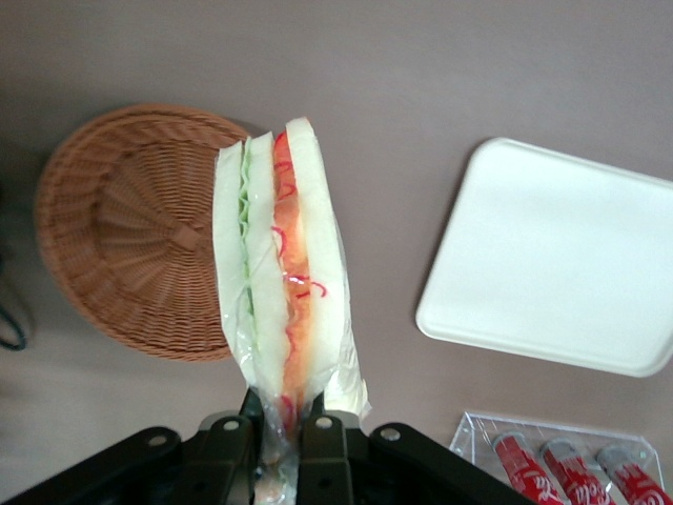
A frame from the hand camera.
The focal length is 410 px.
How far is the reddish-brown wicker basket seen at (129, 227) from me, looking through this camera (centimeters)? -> 47.2 centimeters from the camera.
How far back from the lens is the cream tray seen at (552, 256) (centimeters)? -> Around 51.8 centimeters.
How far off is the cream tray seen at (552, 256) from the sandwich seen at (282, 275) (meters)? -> It's about 0.473 meters.
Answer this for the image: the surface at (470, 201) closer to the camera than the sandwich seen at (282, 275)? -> No.
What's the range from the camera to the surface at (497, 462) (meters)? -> The surface at (497, 462) sits about 0.656 meters away.
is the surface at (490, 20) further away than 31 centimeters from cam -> Yes.
